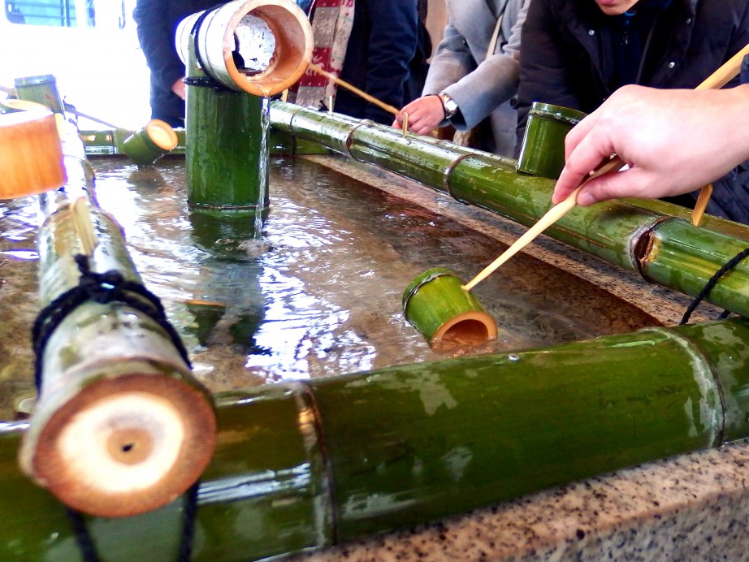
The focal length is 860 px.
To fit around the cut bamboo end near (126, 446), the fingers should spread 10.2 centimeters.
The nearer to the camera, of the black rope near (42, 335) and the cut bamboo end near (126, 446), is the cut bamboo end.
